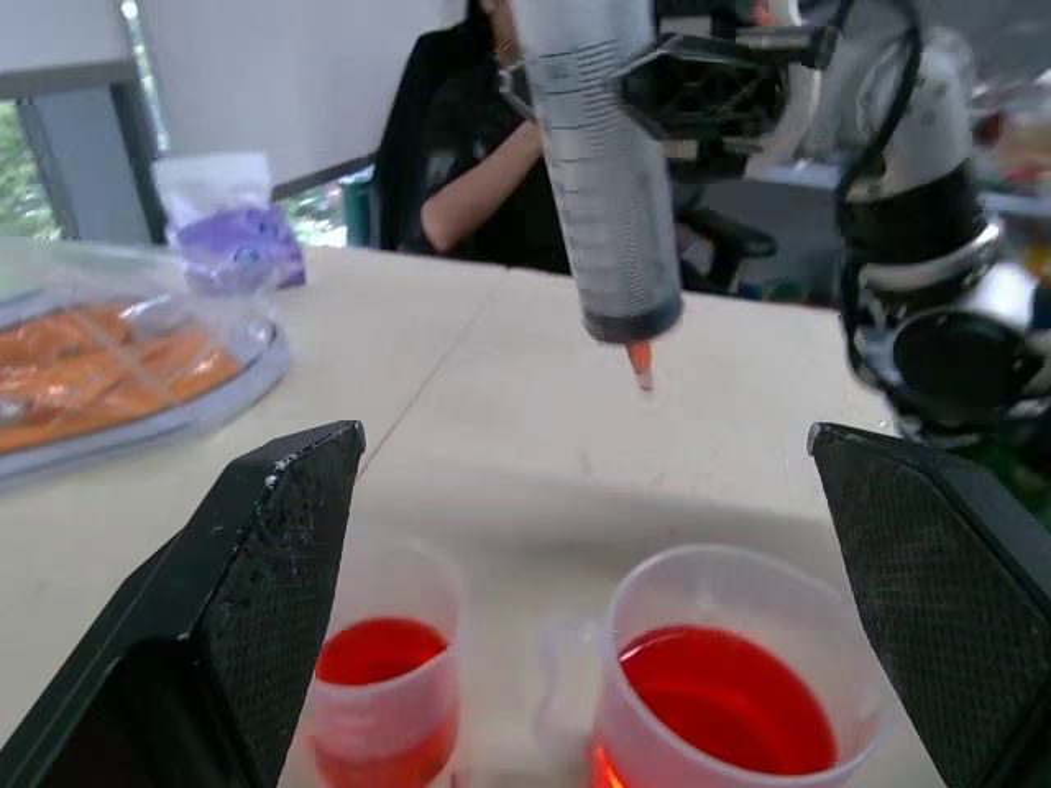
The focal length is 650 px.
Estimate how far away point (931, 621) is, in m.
0.070
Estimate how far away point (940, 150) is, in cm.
27.8
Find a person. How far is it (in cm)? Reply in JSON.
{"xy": [478, 166], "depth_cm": 98.7}
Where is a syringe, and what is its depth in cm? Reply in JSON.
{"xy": [603, 179], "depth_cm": 24.8}
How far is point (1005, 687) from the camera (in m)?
0.061
